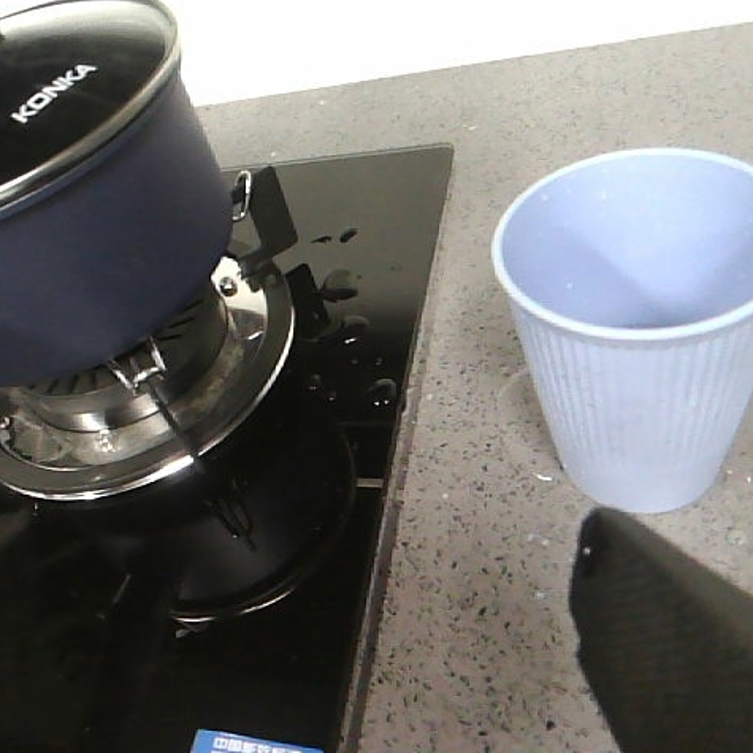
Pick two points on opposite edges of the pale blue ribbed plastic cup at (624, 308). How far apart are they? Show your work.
True size ≈ 11.2 cm
Edges: (563, 462), (689, 149)
Size in pixels = √((689 - 563)² + (462 - 149)²) = 337 px
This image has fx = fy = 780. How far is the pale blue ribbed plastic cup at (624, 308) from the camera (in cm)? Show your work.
Depth = focal length · true size / size in pixels = 780 · 11.2 / 337 = 25.9 cm
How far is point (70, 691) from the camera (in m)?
0.288
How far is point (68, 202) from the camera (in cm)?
25.8
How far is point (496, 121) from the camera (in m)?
0.473
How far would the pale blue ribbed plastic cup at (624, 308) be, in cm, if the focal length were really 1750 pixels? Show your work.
Depth = focal length · true size / size in pixels = 1750 · 11.2 / 337 = 58.2 cm
